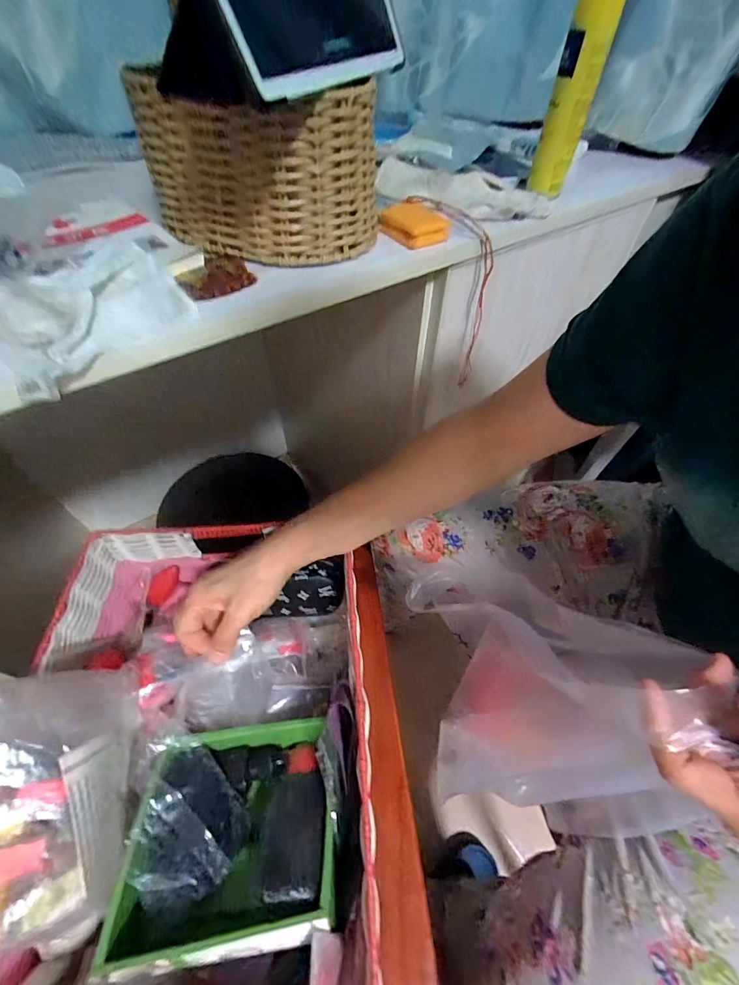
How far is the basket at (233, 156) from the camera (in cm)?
33.0
